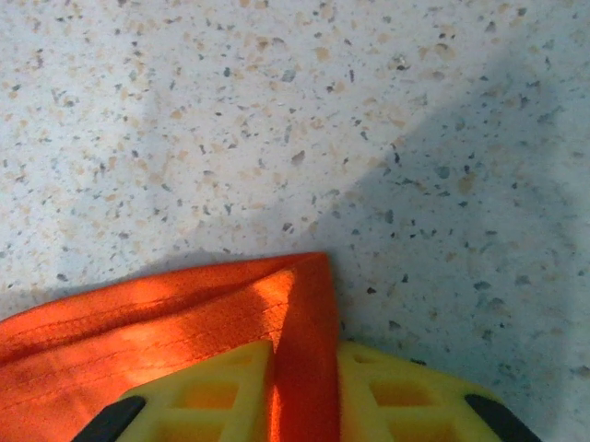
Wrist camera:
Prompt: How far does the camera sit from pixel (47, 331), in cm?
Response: 11.3 cm

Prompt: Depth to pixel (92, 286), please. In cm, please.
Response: 11.6 cm

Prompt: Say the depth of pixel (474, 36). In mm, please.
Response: 79 mm

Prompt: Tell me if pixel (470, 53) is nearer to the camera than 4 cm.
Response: no

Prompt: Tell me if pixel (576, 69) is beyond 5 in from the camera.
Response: no

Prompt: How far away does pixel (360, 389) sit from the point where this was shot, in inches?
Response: 2.6 in

